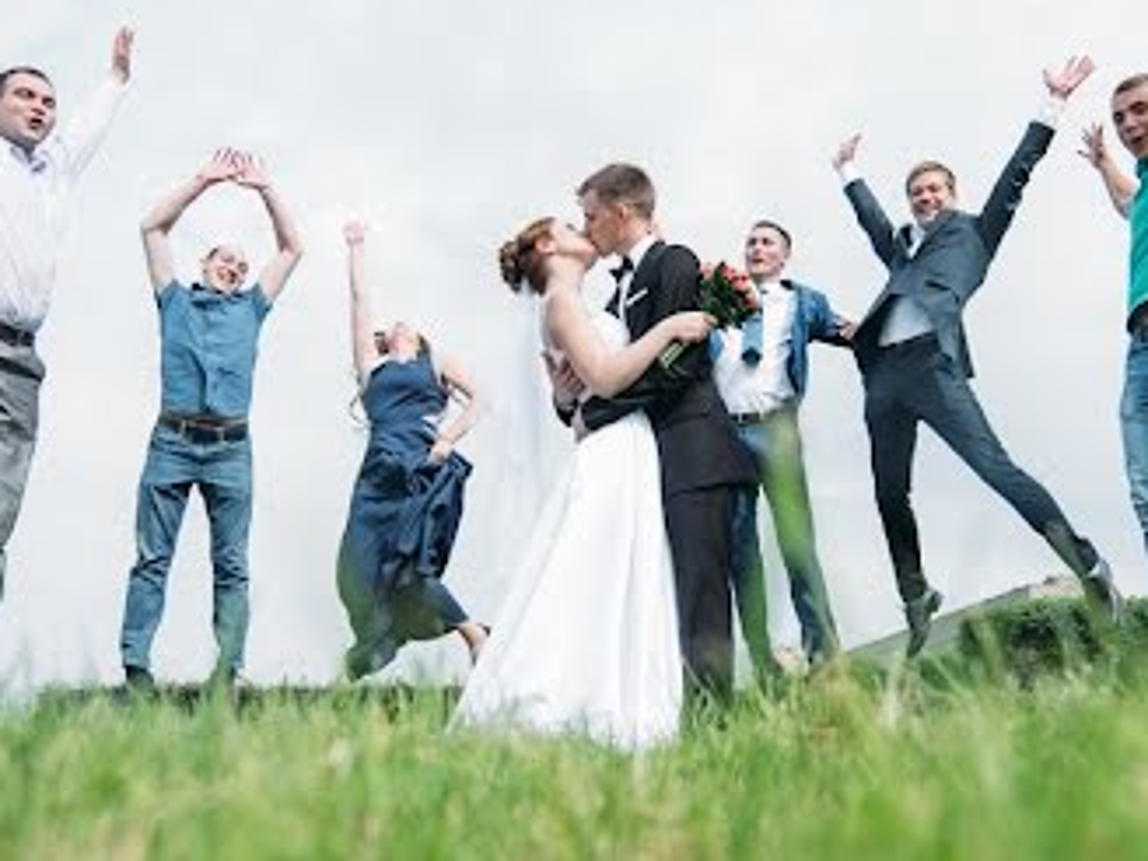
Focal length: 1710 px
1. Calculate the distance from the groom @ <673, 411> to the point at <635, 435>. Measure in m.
0.13 meters.
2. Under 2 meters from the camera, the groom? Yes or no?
No.
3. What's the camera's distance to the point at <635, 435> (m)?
4.86 meters.
